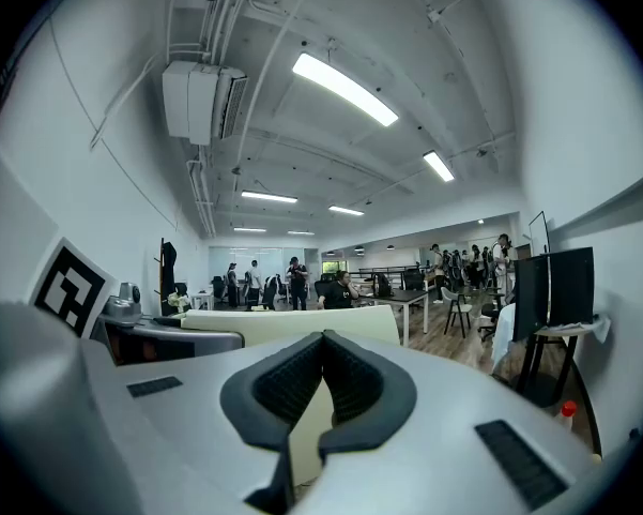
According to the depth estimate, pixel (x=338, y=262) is 5.5 m from the camera.
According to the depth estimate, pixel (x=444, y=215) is 3.5 m from the camera.
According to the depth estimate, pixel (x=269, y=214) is 5.3 m from the camera.
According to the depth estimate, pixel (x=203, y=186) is 2.2 m from the camera.
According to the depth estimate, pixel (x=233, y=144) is 2.4 m from the camera.
